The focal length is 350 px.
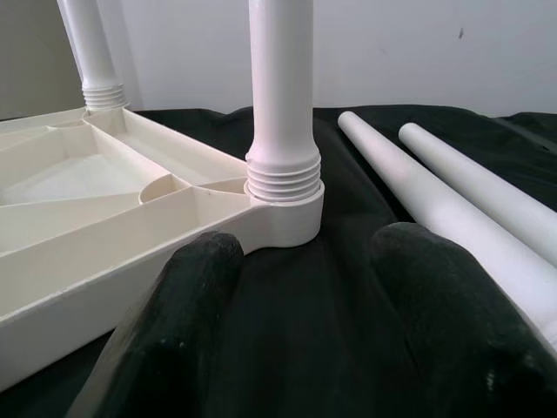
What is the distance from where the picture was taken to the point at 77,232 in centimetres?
19.2

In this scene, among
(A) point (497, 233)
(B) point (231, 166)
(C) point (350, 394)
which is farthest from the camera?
(B) point (231, 166)

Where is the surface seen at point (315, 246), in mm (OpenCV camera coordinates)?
(25, 29, 243)

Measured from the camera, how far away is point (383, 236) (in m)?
0.096

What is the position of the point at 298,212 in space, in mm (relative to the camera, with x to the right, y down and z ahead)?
(13, 5, 223)

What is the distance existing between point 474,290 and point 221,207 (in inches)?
7.45

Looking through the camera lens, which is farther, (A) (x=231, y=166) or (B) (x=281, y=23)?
(A) (x=231, y=166)

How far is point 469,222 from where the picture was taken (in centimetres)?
21.7

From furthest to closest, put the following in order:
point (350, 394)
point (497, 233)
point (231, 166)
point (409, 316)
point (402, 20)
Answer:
point (402, 20), point (231, 166), point (497, 233), point (350, 394), point (409, 316)

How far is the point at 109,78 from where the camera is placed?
458 millimetres

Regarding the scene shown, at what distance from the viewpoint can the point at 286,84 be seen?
0.640 feet

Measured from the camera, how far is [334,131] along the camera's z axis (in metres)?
0.447

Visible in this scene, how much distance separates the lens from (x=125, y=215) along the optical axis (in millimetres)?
208

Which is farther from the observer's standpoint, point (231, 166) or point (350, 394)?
point (231, 166)

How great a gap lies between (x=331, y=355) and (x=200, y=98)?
40.1 centimetres

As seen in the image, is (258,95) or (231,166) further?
(231,166)

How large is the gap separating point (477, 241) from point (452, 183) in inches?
3.98

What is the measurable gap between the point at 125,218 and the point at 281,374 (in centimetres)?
12.6

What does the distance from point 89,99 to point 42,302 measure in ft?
1.284

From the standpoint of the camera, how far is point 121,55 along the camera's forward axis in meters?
0.448

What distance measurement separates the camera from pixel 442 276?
0.228ft

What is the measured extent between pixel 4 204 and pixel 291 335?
0.258m

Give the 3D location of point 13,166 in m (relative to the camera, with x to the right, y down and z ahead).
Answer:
(-0.245, -0.035, 0.324)
